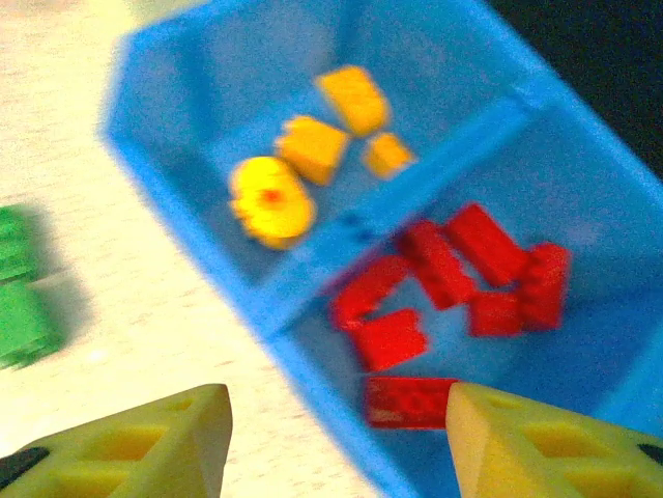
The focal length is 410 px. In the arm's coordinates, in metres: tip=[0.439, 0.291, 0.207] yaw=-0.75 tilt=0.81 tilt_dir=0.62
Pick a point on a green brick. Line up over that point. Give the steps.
Green brick: pixel (28, 337)
Where the gripper would land: (278, 397)
Gap right in the picture ≈ -0.145 m
Gap up in the picture ≈ 0.033 m
Picture right, in the arm's axes = (cos(yaw), sin(yaw)) = (cos(-0.75), sin(-0.75)) = (0.732, -0.682)
Picture up, in the arm's axes = (-sin(yaw), cos(yaw)) = (0.682, 0.732)
Move = gap right × picture right + gap up × picture up = -0.145 × (0.732, -0.682) + 0.033 × (0.682, 0.732) = (-0.084, 0.123) m
Goal = tip + move = (0.439, 0.291) + (-0.084, 0.123) = (0.355, 0.414) m
Distance to move = √((-0.084)² + 0.123²) = 0.149 m
Lined up before the move (within 0.02 m)? 0.149 ≥ 0.02, so no
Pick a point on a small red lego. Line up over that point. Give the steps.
Small red lego: pixel (399, 402)
Where the gripper would land: (278, 397)
Gap right in the picture ≈ 0.076 m
Gap up in the picture ≈ -0.003 m
Picture right, in the arm's axes = (cos(yaw), sin(yaw)) = (cos(-0.75), sin(-0.75)) = (0.732, -0.682)
Picture up, in the arm's axes = (-sin(yaw), cos(yaw)) = (0.682, 0.732)
Move = gap right × picture right + gap up × picture up = 0.076 × (0.732, -0.682) + (-0.003) × (0.682, 0.732) = (0.054, -0.054) m
Goal = tip + move = (0.439, 0.291) + (0.054, -0.054) = (0.493, 0.237) m
Distance to move = √(0.054² + (-0.054)²) = 0.076 m
Lined up before the move (within 0.02 m)? 0.076 ≥ 0.02, so no
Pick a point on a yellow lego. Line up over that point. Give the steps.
Yellow lego: pixel (348, 87)
Where the gripper would land: (278, 397)
Gap right in the picture ≈ 0.046 m
Gap up in the picture ≈ 0.240 m
Picture right, in the arm's axes = (cos(yaw), sin(yaw)) = (cos(-0.75), sin(-0.75)) = (0.732, -0.682)
Picture up, in the arm's axes = (-sin(yaw), cos(yaw)) = (0.682, 0.732)
Move = gap right × picture right + gap up × picture up = 0.046 × (0.732, -0.682) + 0.240 × (0.682, 0.732) = (0.197, 0.144) m
Goal = tip + move = (0.439, 0.291) + (0.197, 0.144) = (0.636, 0.435) m
Distance to move = √(0.197² + 0.144²) = 0.244 m
Lined up before the move (within 0.02 m)? 0.244 ≥ 0.02, so no
